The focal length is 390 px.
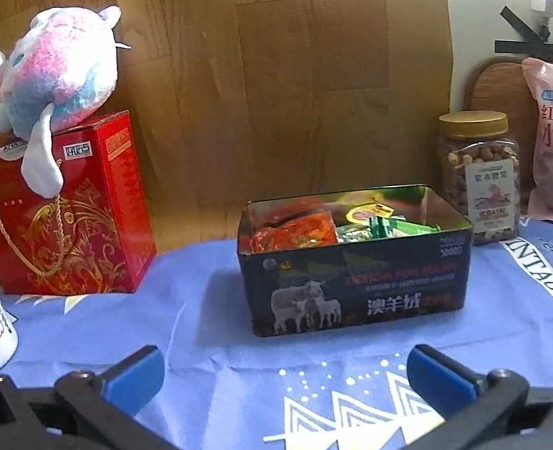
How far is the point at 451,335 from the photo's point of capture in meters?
0.30

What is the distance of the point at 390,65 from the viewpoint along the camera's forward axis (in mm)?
437

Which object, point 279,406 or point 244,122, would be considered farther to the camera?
point 244,122

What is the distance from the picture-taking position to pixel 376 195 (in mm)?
420

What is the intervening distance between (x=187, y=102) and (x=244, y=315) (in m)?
0.27

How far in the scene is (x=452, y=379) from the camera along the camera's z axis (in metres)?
0.10

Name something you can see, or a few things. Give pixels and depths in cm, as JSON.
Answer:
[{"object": "snack box", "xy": [354, 296], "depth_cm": 31.9}]

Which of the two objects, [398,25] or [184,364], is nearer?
[184,364]

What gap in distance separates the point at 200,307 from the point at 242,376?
0.341 feet

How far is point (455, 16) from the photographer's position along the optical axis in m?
0.41

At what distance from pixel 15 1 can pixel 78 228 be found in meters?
0.34

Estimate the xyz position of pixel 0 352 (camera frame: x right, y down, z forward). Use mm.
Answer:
(-289, 123, 311)

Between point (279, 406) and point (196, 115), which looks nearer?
point (279, 406)

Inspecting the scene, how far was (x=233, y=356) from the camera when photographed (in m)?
0.31

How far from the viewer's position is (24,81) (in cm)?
30.1

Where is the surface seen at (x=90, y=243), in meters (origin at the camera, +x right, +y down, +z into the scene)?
(-0.209, 0.017, 0.400)

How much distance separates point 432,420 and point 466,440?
0.20 m

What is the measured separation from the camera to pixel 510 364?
0.25 metres
